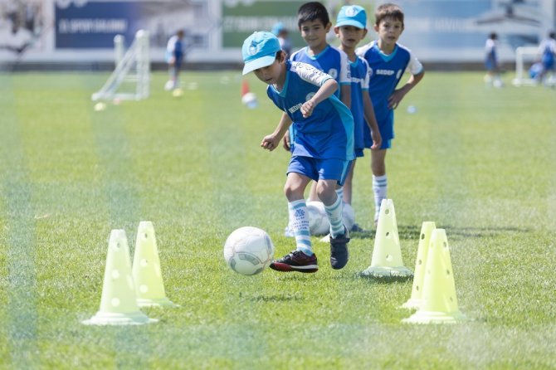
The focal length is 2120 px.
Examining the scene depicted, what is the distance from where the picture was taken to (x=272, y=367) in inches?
386

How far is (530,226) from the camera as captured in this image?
19.3 meters

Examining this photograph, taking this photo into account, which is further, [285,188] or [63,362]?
[285,188]

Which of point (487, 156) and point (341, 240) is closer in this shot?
point (341, 240)

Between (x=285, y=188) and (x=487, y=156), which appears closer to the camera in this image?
(x=285, y=188)

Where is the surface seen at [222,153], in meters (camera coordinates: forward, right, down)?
(31.09, -0.81, -0.46)

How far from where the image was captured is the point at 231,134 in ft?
122

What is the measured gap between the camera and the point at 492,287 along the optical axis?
13.7 metres

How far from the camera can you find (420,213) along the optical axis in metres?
20.9

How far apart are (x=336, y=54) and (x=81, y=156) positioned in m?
14.4

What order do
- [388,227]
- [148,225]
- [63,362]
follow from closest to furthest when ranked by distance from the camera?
1. [63,362]
2. [148,225]
3. [388,227]

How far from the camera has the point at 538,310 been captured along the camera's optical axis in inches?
487

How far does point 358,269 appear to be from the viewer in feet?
49.3

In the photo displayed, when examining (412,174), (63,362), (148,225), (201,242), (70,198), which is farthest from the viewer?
(412,174)

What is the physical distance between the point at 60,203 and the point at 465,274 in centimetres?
766

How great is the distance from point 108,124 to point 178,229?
74.2 feet

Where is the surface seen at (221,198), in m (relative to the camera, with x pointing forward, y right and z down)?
(22.55, -0.61, 0.15)

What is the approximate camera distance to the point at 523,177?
2655 cm

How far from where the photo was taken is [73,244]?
16.9 meters

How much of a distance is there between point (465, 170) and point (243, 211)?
750cm

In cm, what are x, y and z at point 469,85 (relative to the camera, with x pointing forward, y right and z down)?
(7106, 642, -336)

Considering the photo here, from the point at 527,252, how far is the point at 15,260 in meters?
4.06

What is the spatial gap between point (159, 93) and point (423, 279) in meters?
49.1
